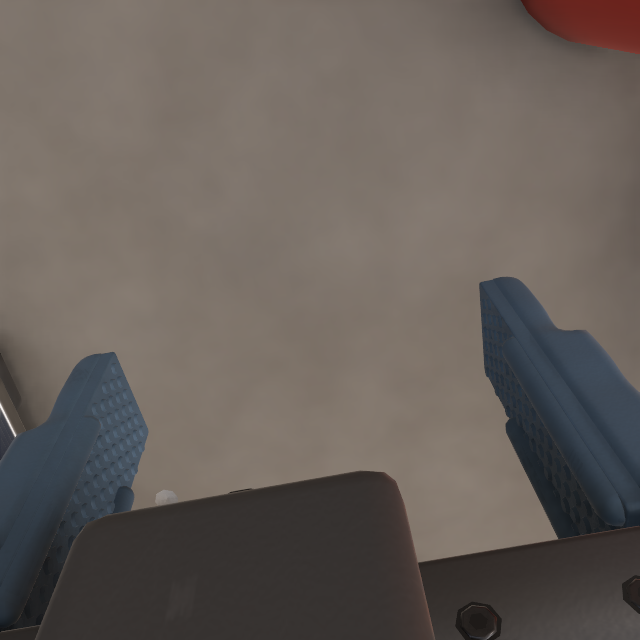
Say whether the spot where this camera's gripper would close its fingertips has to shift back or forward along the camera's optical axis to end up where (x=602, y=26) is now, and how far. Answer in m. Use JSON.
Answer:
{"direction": "forward", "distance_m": 0.027}

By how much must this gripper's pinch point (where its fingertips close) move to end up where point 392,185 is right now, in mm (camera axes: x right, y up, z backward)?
(37, 72, -111)

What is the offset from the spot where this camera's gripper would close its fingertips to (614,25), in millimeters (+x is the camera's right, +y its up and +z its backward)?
(93, 99, -19)

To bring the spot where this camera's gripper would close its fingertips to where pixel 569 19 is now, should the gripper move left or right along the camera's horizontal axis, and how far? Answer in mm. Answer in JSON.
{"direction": "right", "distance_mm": 91}

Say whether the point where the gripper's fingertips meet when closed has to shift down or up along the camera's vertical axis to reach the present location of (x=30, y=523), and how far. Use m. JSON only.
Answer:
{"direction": "down", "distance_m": 0.025}

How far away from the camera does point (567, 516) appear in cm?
11.0

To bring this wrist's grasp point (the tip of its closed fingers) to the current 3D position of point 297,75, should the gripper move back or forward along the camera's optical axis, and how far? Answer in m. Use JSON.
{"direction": "forward", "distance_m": 0.086}

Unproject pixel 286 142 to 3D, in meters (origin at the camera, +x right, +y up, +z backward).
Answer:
(-0.015, 0.078, -0.257)

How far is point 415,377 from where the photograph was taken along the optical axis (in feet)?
1.056

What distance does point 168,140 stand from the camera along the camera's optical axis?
255mm

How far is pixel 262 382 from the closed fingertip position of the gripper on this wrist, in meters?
0.165

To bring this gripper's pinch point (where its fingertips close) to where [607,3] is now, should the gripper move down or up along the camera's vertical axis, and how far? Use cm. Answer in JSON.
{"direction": "up", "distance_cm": 10.2}

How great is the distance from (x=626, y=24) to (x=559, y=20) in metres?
0.051

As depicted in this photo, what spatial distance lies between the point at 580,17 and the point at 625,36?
22mm

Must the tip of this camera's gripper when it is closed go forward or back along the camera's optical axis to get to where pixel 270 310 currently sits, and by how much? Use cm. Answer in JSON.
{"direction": "forward", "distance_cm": 14.0}

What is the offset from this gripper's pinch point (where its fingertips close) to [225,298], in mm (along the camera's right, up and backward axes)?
(-43, 22, -136)

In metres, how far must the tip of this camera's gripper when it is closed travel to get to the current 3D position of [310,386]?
0.166

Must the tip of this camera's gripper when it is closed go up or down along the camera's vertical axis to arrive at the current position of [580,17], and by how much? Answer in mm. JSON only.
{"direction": "up", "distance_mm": 110}

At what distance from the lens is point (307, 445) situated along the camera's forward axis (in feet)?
1.123
